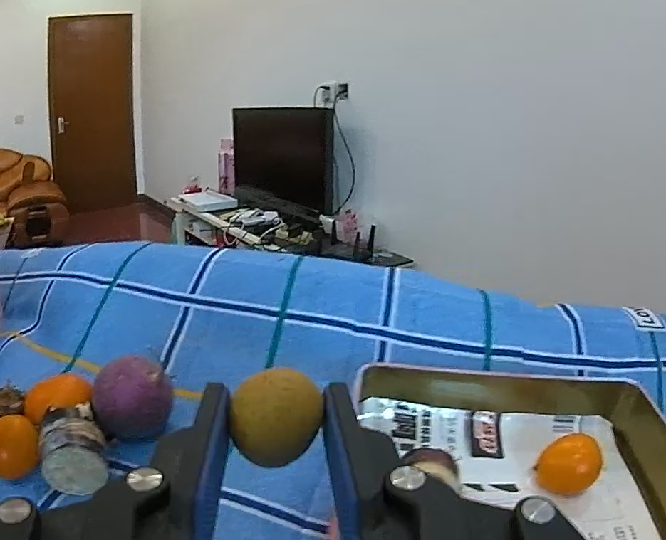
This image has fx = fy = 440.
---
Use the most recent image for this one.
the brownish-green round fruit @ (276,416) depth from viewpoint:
0.10 meters
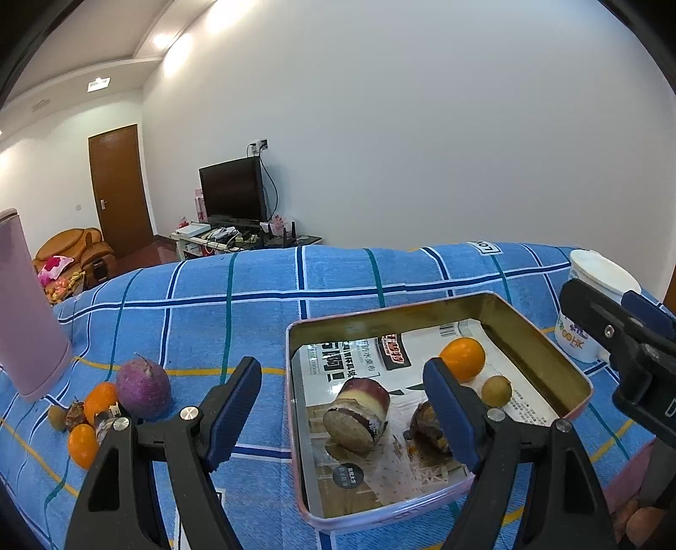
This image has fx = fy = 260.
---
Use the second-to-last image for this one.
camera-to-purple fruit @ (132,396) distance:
0.22 meters
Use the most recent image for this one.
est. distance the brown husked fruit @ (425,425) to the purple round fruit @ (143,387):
0.20 meters
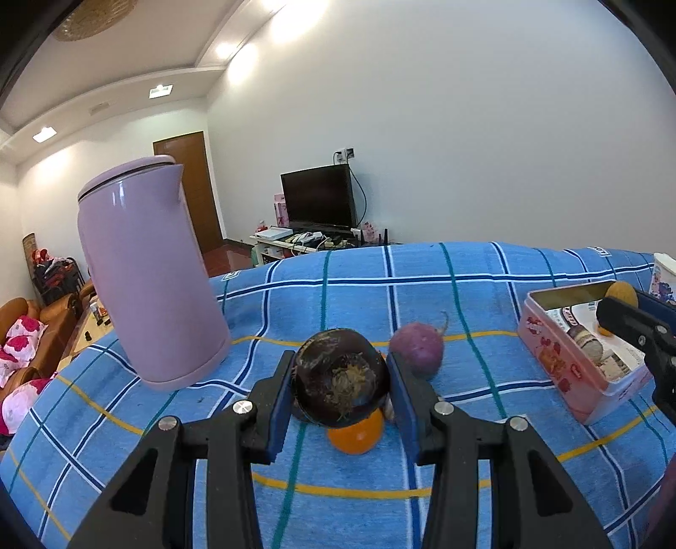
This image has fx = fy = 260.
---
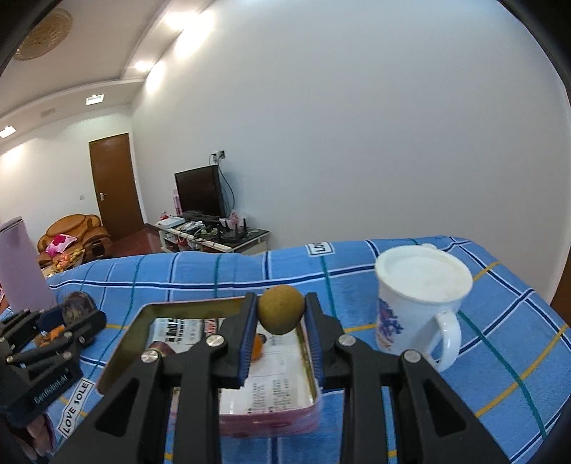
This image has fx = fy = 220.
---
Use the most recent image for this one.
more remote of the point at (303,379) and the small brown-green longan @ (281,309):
the point at (303,379)
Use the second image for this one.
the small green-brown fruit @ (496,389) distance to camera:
0.16 meters
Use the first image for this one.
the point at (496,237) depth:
1.36 meters
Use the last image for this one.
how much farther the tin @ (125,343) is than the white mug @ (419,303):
0.04 meters
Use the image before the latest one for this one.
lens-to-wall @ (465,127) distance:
1.03 meters
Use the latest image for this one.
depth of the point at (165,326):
0.25 meters
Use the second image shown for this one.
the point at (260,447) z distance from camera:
0.15 meters
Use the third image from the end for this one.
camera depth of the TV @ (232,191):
1.65 meters
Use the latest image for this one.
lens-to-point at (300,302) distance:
0.11 meters
